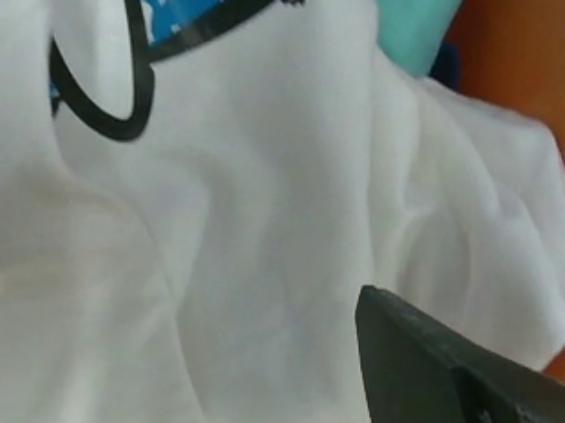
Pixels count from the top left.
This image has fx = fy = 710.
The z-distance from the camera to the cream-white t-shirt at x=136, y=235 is 7.4 in.
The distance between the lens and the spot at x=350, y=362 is 7.3 in.
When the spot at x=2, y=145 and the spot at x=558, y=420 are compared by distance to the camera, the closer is the spot at x=558, y=420.
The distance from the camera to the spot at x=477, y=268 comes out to 7.1 in.
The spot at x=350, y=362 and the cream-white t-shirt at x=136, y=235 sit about 2.5 in from each other.
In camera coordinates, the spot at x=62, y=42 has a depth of 7.3 in.
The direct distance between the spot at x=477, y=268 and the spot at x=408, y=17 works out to 3.3 in.
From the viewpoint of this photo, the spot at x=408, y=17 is 8.7 in away.
